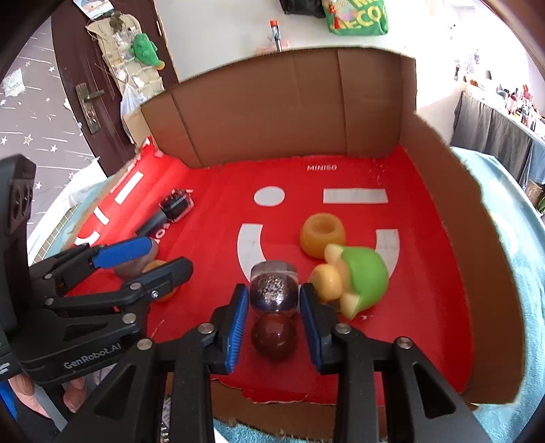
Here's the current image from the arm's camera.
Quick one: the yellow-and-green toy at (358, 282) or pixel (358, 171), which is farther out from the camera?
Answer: Pixel (358, 171)
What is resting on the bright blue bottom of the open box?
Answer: The bottom of the box is red, not blue, and several small rounded objects are resting on it.
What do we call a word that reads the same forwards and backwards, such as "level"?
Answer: A word that reads the same in both directions is called a palindrome.
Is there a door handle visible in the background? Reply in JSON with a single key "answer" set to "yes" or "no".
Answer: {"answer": "yes"}
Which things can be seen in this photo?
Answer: There is a cardboard box with a red bottom holding several small rounded objects, a black gripper with blue parts, and a dark door in the background.
